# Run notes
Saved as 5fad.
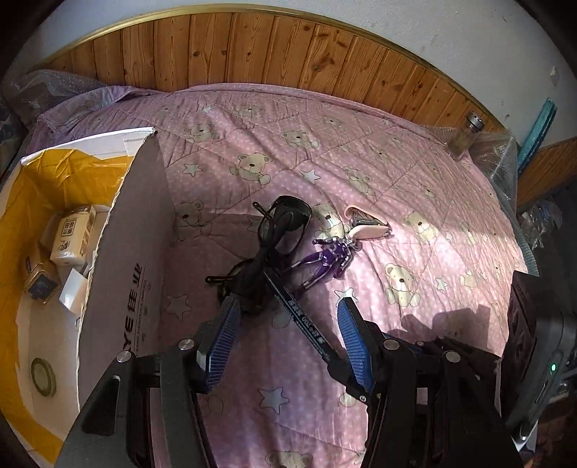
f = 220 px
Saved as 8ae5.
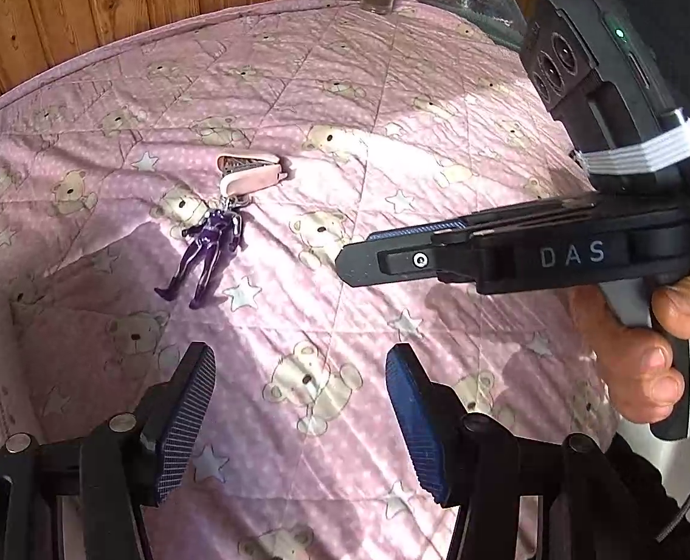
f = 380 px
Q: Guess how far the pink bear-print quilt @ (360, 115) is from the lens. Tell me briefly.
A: Estimated at 40.4 cm.
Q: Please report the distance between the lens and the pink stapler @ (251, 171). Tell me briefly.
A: It's 31.6 cm away.
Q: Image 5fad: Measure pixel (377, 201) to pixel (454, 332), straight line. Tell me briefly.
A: They're about 23.1 cm apart.
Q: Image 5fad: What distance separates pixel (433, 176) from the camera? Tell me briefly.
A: Estimated at 41.1 cm.
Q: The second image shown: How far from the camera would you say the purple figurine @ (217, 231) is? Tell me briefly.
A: Somewhere near 29.0 cm.
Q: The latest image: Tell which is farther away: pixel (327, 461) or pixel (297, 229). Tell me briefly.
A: Pixel (297, 229) lies farther out.
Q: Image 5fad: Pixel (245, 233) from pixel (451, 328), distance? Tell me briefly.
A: Just about 30.5 cm.
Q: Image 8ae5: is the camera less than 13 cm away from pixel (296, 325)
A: No
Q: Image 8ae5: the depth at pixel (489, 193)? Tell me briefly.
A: It's about 37.4 cm away.
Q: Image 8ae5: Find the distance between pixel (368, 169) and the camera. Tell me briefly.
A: The depth is 35.9 cm.
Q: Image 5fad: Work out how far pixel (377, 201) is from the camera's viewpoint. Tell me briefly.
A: The depth is 31.7 cm.
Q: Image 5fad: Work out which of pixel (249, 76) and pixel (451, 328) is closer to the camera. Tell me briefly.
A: pixel (451, 328)
